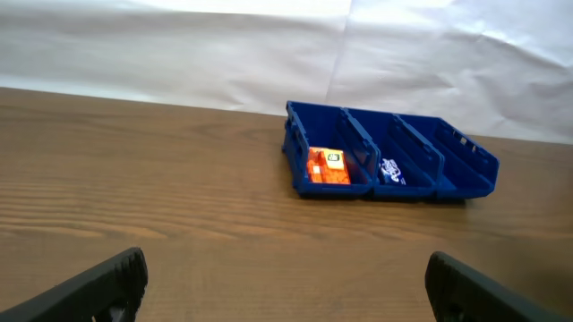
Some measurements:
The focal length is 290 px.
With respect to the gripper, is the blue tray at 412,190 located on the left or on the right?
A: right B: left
A

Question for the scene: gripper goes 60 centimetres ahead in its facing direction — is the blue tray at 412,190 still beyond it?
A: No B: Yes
A

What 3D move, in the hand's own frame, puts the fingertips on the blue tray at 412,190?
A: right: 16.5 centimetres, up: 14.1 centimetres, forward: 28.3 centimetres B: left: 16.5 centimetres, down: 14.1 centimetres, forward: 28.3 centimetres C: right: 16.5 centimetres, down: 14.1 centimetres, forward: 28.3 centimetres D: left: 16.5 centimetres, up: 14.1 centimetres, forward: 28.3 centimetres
C

